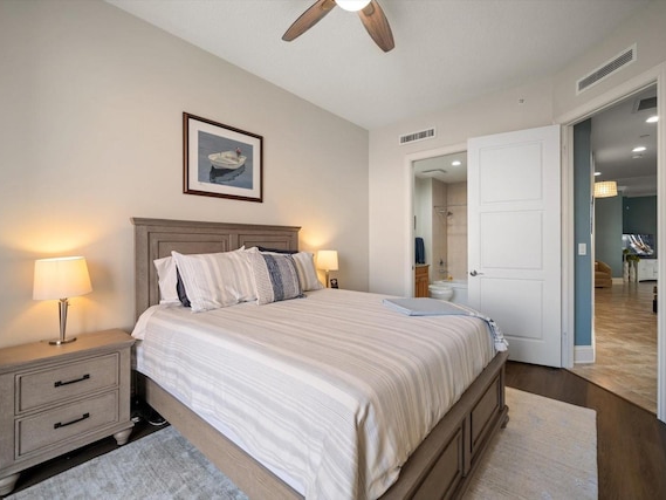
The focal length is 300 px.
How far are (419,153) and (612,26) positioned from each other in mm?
1991

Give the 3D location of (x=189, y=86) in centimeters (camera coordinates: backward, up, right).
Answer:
(-258, 137, -120)

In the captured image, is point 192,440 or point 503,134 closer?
point 192,440

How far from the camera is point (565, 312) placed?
9.56 ft

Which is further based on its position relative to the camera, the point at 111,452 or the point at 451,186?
the point at 451,186

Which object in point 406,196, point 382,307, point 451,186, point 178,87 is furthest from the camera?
point 451,186

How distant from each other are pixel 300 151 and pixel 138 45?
1649mm

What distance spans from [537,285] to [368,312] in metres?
2.12

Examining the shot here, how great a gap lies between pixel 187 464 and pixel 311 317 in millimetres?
1015

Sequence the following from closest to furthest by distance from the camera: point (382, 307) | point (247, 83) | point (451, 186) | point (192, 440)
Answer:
point (192, 440) < point (382, 307) < point (247, 83) < point (451, 186)

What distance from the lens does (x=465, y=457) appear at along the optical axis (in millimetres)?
1419

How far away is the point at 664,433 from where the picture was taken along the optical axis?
6.07 ft

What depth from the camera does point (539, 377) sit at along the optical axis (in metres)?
2.74

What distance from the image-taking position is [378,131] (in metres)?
4.36

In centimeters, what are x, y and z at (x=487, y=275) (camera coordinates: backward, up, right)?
(-329, -28, 169)

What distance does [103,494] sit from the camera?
1477 millimetres

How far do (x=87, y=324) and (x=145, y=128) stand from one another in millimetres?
1459

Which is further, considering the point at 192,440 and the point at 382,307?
the point at 382,307

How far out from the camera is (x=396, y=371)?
1074 millimetres

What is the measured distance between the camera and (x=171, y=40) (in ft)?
8.12

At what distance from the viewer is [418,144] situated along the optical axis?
3952mm

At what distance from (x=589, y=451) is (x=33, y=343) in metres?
3.29

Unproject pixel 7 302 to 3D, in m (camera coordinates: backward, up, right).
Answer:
(-1.81, -0.30, -1.87)
